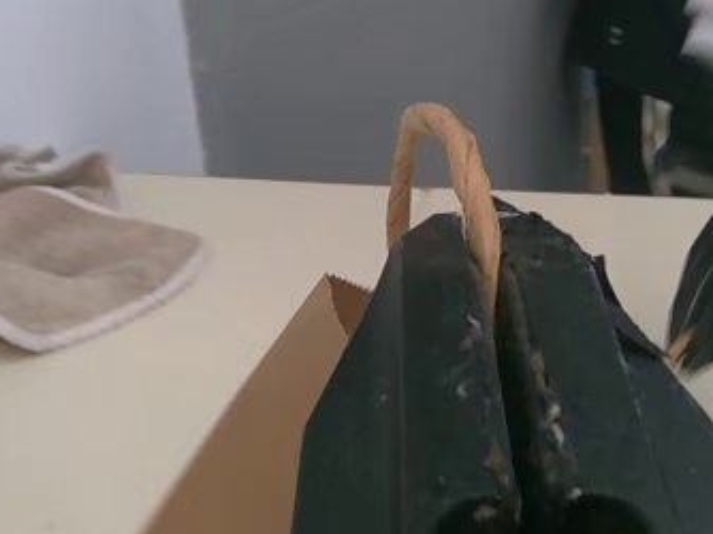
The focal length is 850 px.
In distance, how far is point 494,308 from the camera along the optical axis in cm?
7.3

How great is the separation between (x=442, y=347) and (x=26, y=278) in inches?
22.26

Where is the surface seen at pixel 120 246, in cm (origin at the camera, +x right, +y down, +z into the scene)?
(-17.5, -1.6, 64.1)

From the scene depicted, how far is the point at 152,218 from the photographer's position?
71.6 centimetres

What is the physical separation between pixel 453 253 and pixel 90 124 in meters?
0.834

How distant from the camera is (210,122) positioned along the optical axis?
3.428 ft

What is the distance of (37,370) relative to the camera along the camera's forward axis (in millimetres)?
538

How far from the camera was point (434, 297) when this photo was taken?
2.85 inches

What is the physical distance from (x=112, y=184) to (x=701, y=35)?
589mm

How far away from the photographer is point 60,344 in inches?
21.83

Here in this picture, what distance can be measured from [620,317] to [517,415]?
0.046ft

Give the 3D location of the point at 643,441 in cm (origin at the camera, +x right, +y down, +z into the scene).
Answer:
(2.0, 1.2, 6.0)

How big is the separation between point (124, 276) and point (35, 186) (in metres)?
0.112

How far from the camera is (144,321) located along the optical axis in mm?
579

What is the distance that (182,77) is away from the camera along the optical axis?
0.993 metres

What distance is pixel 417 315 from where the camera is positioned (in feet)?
0.232

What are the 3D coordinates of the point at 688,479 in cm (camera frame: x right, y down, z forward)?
(2.4, 1.5, 6.1)
